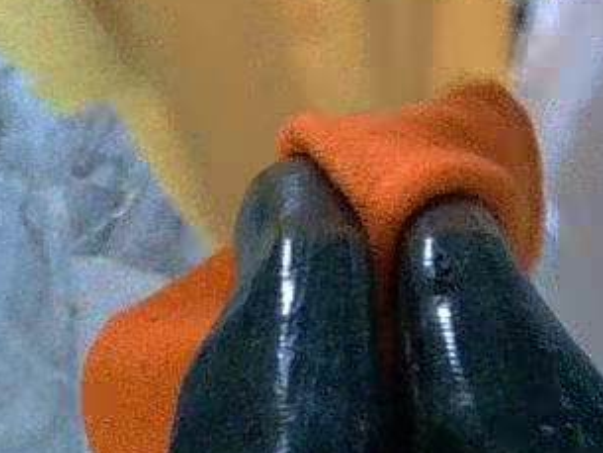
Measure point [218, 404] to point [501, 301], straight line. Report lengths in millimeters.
25 mm

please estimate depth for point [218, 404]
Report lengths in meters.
0.062 m

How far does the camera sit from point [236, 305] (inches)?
2.7 in

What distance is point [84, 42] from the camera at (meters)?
0.334 m

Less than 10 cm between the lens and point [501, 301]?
Yes

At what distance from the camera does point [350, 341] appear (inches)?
2.5 in

